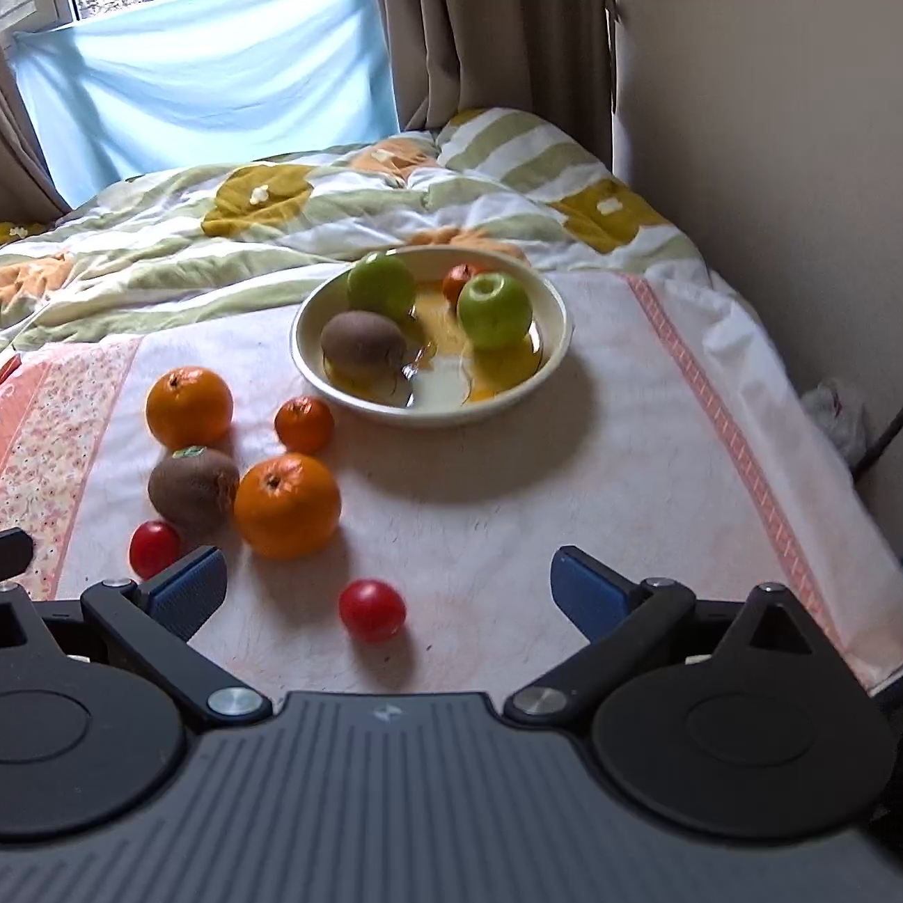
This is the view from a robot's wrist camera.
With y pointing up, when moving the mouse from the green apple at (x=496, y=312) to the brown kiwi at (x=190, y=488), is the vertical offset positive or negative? Negative.
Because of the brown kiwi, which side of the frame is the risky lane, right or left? Left.
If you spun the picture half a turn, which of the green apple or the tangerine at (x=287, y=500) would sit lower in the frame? The green apple.
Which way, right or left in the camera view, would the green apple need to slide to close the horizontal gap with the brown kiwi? Left.
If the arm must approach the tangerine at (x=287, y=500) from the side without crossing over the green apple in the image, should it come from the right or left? Left.
